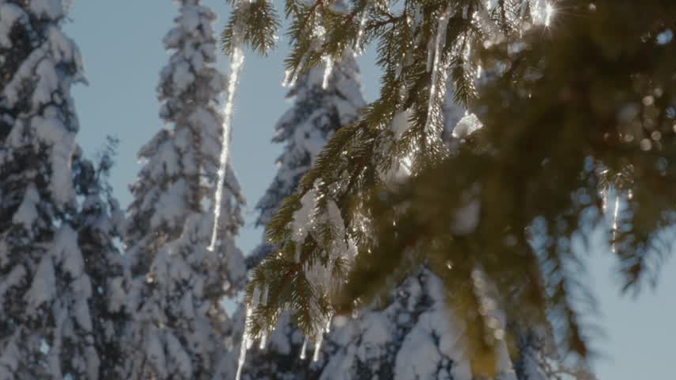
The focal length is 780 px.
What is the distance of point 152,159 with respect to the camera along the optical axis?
63.7 ft

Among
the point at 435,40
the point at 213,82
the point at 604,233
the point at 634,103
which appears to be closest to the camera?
the point at 634,103

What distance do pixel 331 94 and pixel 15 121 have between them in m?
6.60

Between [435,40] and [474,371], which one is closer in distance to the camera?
[474,371]

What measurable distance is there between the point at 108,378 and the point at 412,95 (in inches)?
609

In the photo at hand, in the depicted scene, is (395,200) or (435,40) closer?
(395,200)

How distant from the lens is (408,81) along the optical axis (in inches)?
111

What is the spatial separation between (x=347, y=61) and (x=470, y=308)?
657 inches

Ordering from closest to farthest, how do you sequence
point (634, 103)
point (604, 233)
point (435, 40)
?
1. point (634, 103)
2. point (604, 233)
3. point (435, 40)

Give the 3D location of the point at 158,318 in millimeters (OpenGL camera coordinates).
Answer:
(-3800, -2727, -16987)

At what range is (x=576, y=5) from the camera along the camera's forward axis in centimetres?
148

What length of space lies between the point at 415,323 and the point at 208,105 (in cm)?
916

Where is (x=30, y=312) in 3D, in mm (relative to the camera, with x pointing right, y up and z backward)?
(-5307, -2110, -14020)

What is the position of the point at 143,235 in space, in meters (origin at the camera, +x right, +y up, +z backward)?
(-4.99, -1.16, -20.54)

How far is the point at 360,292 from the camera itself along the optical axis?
125 cm

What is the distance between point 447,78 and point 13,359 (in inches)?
483

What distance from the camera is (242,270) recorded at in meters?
18.8

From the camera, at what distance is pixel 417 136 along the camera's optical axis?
104 inches

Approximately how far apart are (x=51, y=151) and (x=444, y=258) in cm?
1474

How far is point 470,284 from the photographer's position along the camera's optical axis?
130 centimetres

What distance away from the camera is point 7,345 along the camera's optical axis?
13.7 metres

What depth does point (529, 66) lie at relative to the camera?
163 centimetres

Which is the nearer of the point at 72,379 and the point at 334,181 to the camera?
the point at 334,181
